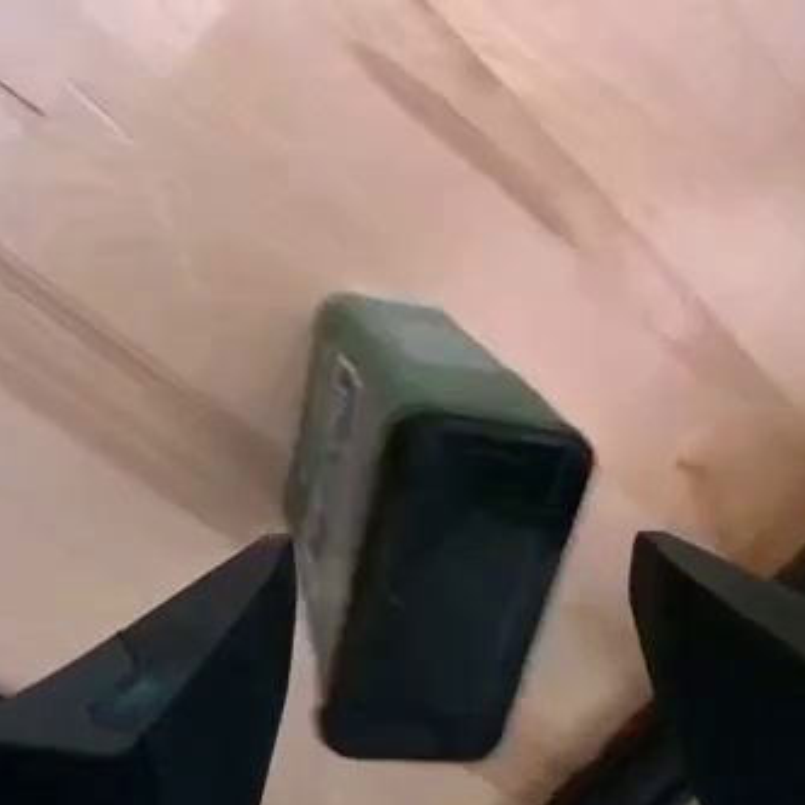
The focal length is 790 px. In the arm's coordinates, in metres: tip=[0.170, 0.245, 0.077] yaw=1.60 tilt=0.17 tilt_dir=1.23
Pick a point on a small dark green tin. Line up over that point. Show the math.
Small dark green tin: pixel (430, 520)
Spot straight below the gripper: (457, 523)
Offset right in the picture ≈ -0.004 m
Offset up in the picture ≈ 0.001 m
Picture right, in the arm's axes = (cos(yaw), sin(yaw)) = (cos(1.60), sin(1.60)) = (-0.029, 1.000)
Picture up, in the arm's axes = (-sin(yaw), cos(yaw)) = (-1.000, -0.029)
Move = offset right · picture right + offset up · picture up = -0.004 · (-0.029, 1.000) + 0.001 · (-1.000, -0.029) = (-0.001, -0.004) m
Goal = tip + move = (0.170, 0.245) + (-0.001, -0.004) = (0.169, 0.241) m
Distance to move = √((-0.001)² + (-0.004)²) = 0.004 m
Lined up already (within 0.02 m)? 0.004 < 0.02, so yes
